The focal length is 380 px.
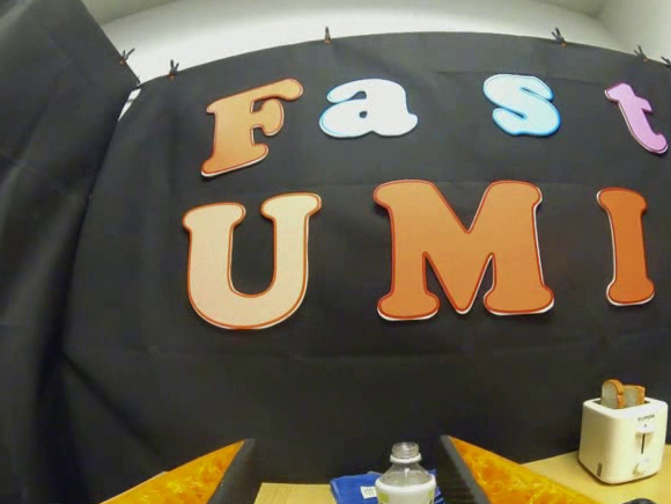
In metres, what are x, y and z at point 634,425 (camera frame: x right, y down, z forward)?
(0.494, 0.306, 0.390)

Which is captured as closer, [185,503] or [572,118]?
[185,503]

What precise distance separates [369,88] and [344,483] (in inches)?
43.19

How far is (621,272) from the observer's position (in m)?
0.628

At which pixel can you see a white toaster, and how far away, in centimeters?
(622, 437), 39.6 centimeters

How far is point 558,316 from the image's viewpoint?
632 millimetres

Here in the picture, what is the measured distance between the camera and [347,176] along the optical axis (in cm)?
80.1

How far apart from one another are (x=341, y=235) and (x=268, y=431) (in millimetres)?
463

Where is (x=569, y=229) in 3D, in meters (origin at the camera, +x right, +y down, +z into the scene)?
(0.503, -0.066, 0.683)

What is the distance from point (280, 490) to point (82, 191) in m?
0.966

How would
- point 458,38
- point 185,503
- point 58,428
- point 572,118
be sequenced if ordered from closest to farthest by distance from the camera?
point 185,503
point 58,428
point 572,118
point 458,38

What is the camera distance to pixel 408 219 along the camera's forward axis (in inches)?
28.45

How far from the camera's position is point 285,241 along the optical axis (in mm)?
747

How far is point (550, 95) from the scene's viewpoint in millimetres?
847

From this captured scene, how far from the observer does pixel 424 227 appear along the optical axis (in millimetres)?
711

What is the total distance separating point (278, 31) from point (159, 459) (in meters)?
1.639

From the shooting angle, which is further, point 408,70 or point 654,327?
point 408,70

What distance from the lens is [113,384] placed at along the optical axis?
65.9cm
